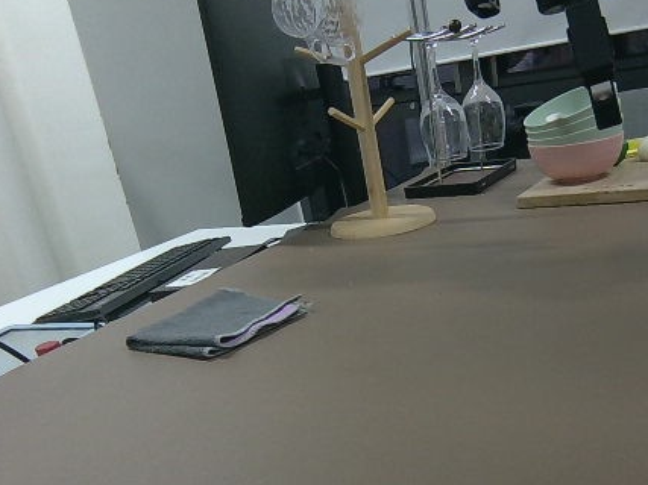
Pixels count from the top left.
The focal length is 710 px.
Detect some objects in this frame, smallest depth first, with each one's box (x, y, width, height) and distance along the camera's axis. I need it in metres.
gray folded cloth: [126, 289, 179, 70], 0.653 m
light green bowl: [527, 124, 97, 23], 0.935 m
pink bowl: [528, 132, 96, 51], 0.955 m
light green bowl: [524, 86, 68, 46], 0.992 m
black keyboard: [35, 236, 196, 87], 1.161 m
wine glass: [420, 42, 49, 132], 1.165 m
wine glass: [463, 38, 42, 126], 1.209 m

